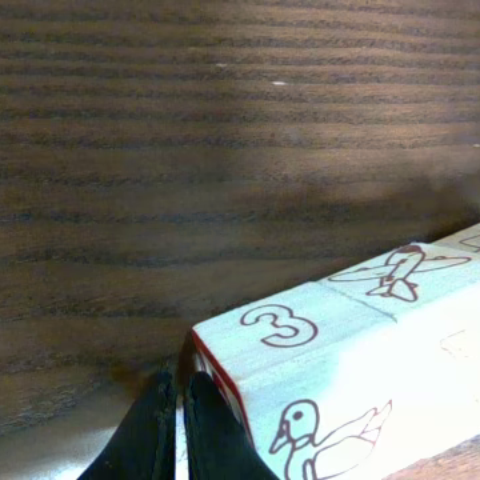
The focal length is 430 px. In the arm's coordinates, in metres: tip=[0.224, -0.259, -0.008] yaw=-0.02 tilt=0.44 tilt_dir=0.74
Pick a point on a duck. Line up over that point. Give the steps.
Duck: at (328, 455)
Spot straight below the gripper: (175, 389)
Error right in the picture ~ 0.020 m
Error up in the picture ~ -0.002 m
Picture right, in the arm's axes = (cos(yaw), sin(yaw)) = (cos(-0.02), sin(-0.02)) = (1.000, -0.020)
Picture up, in the arm's axes = (-sin(yaw), cos(yaw)) = (0.020, 1.000)
Move = error right * picture right + error up * picture up = 0.020 * (1.000, -0.020) + (-0.002) * (0.020, 1.000) = (0.020, -0.002) m
New position = tip + move = (0.224, -0.259) + (0.020, -0.002) = (0.244, -0.261) m
Distance to move = sqrt(0.020**2 + (-0.002)**2) = 0.02010 m
Lined up already (within 0.02 m)? 0.02010 >= 0.02, so no
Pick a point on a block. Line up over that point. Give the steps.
Block: at (352, 391)
Spot straight below the gripper: (175, 389)
Error right in the picture ~ 0.024 m
Error up in the picture ~ 0.009 m
Picture right, in the arm's axes = (cos(yaw), sin(yaw)) = (cos(-0.02), sin(-0.02)) = (1.000, -0.020)
Picture up, in the arm's axes = (-sin(yaw), cos(yaw)) = (0.020, 1.000)
Move = error right * picture right + error up * picture up = 0.024 * (1.000, -0.020) + 0.009 * (0.020, 1.000) = (0.024, 0.009) m
New position = tip + move = (0.224, -0.259) + (0.024, 0.009) = (0.248, -0.250) m
Distance to move = sqrt(0.024**2 + 0.009**2) = 0.026 m
Lined up already (within 0.02 m)? 0.026 >= 0.02, so no
